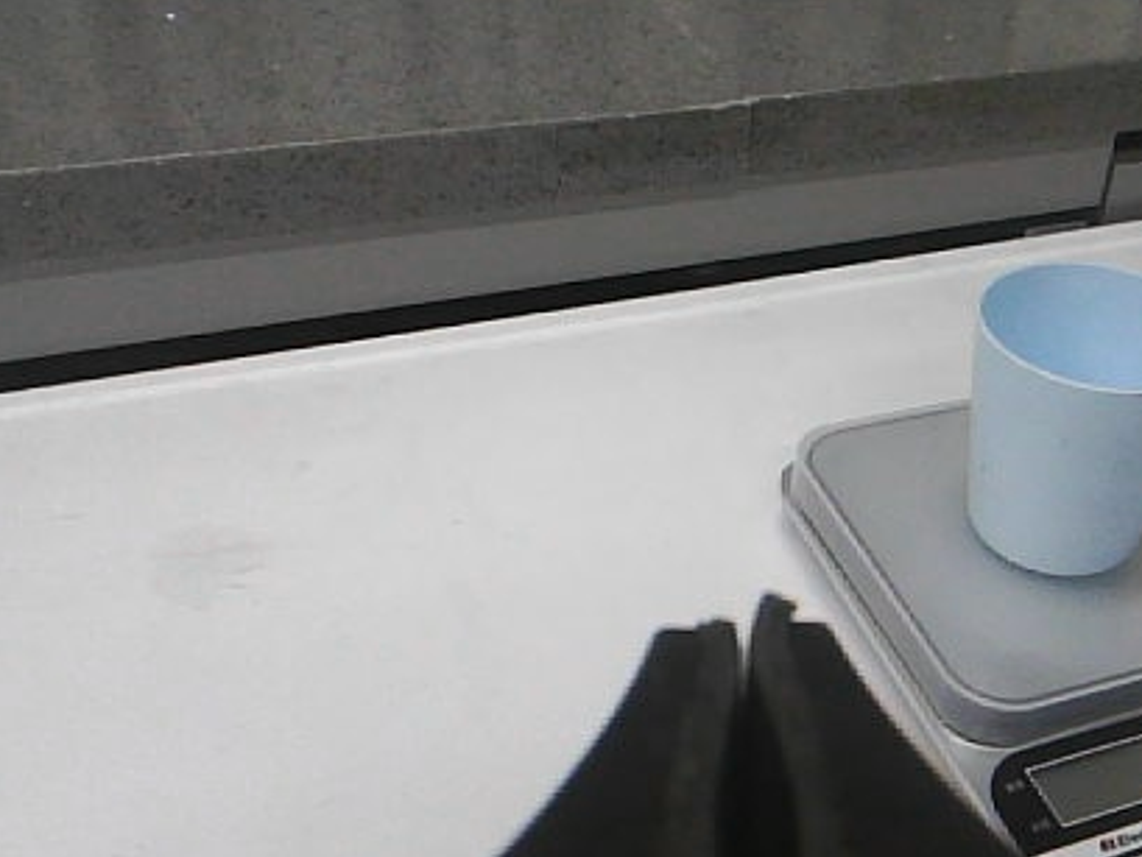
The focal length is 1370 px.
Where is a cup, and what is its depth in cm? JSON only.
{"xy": [1093, 355], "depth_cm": 46.0}
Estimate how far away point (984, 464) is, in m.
0.439
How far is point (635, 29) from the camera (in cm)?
67.5
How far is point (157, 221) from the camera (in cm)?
53.8
